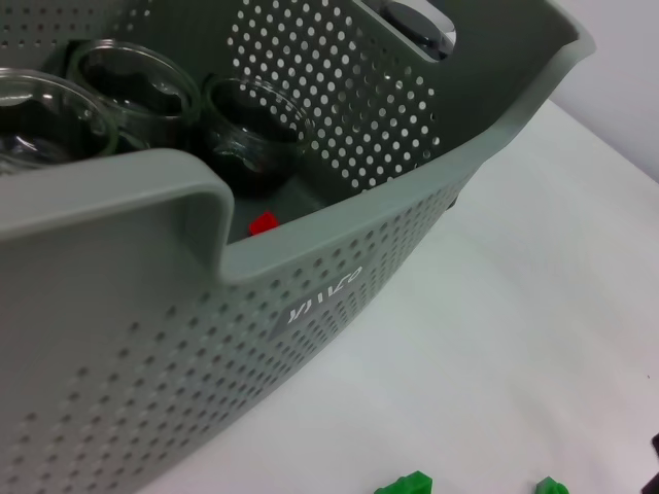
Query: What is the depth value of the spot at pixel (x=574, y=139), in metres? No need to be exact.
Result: 0.80 m
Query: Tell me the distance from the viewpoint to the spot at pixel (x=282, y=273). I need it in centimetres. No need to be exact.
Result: 18 cm
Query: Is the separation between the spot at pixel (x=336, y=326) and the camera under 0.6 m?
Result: yes
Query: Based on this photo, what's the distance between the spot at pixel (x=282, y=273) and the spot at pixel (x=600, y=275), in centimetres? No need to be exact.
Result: 47 cm
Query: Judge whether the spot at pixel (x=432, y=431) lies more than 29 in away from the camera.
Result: no
